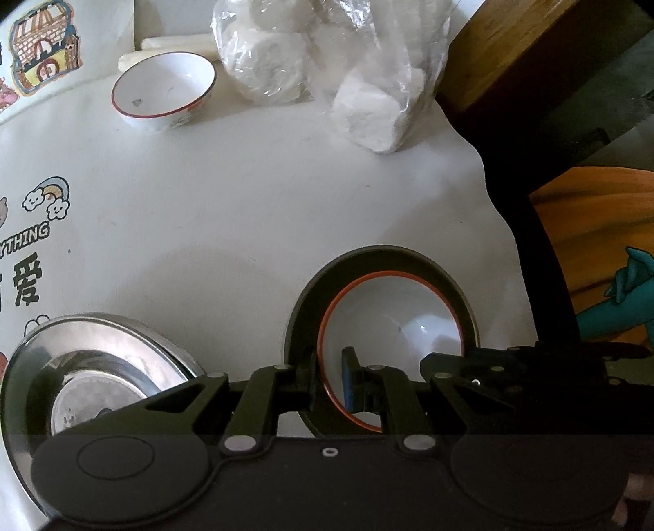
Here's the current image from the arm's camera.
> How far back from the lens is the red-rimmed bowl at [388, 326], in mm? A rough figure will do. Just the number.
187
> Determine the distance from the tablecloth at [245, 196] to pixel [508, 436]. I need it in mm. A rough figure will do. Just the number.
212
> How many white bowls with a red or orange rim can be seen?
two
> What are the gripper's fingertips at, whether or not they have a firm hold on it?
a white bowl with an orange-red rim
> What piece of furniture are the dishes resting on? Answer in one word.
table
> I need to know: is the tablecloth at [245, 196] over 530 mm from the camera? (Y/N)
N
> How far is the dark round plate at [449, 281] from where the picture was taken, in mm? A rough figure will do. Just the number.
182
